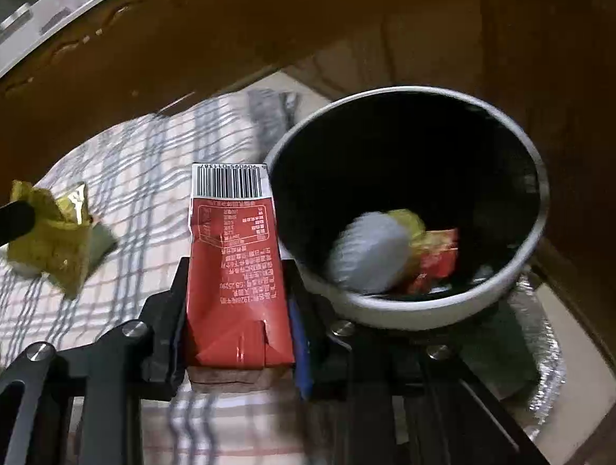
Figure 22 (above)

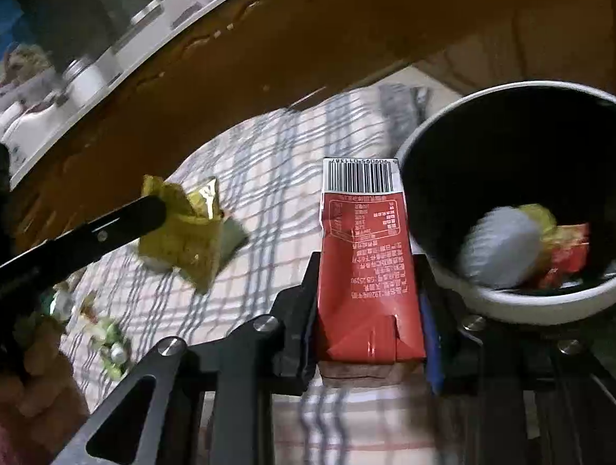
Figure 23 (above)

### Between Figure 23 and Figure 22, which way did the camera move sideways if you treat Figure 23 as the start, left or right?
Right.

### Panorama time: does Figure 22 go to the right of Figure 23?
Yes.

